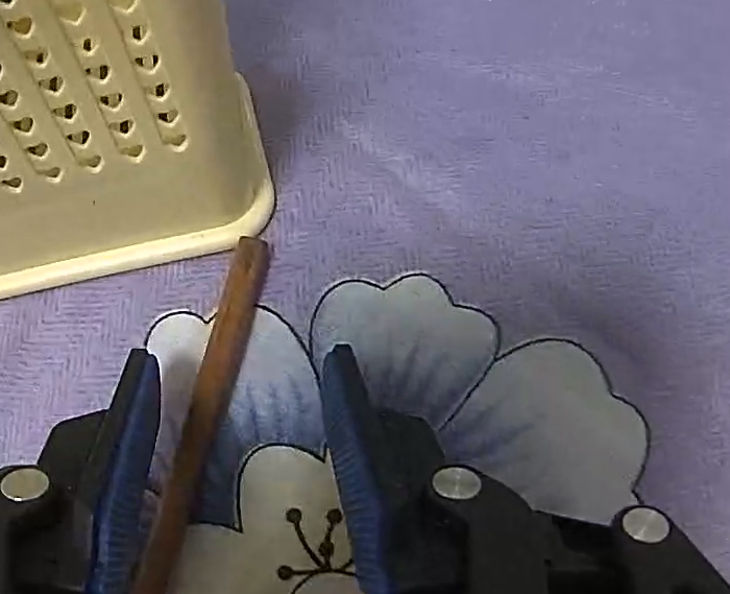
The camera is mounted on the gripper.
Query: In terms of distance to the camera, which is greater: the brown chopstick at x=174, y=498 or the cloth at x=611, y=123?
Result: The more distant is the cloth.
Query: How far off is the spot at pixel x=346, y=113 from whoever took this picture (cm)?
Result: I'd say 16.9 cm.
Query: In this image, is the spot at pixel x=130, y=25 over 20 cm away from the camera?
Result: no
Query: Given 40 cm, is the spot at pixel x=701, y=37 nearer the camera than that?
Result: yes
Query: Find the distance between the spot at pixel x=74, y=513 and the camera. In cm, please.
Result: About 7.3 cm from the camera.
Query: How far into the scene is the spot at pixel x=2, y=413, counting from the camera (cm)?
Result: It's roughly 13.1 cm from the lens.
